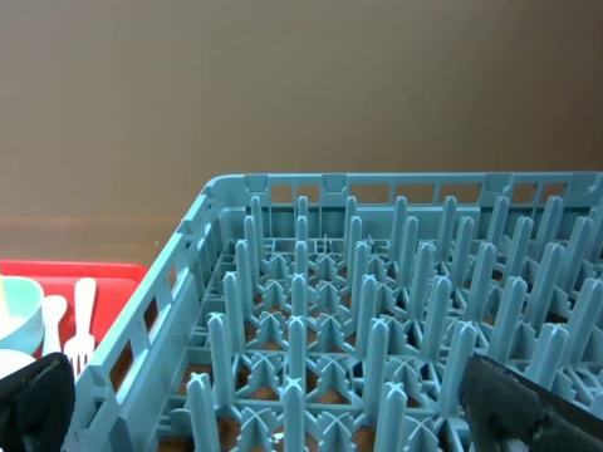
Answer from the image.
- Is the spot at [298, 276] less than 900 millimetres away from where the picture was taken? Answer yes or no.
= yes
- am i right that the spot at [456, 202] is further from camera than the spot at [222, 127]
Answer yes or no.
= no
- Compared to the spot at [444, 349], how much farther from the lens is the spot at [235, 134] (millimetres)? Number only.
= 228
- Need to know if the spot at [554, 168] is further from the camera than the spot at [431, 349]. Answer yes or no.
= yes
